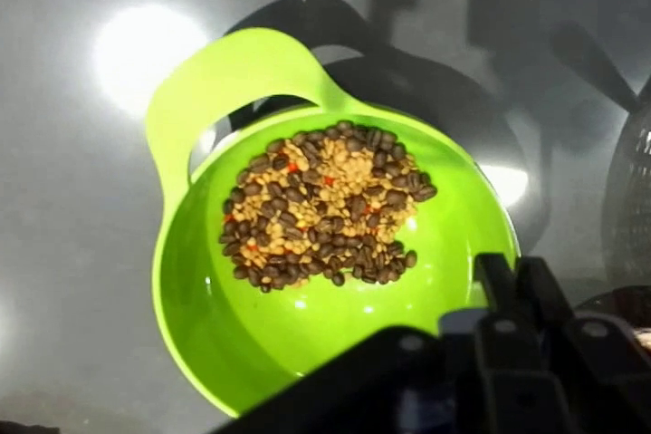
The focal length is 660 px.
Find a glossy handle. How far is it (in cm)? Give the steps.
Position in the image: (255, 63)
Edge pixels: (151, 152), (312, 56)
Span in the image = √((312 - 151)² + (152 - 56)²) = 187 px
True span ≈ 8.7 cm
Depth = focal length · true span / span in the image = 660 · 8.7 / 187 = 30.7 cm
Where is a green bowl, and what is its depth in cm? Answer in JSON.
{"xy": [252, 338], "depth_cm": 40.9}
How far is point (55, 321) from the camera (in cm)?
42.6
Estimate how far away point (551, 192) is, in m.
0.429
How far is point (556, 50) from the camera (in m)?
0.393
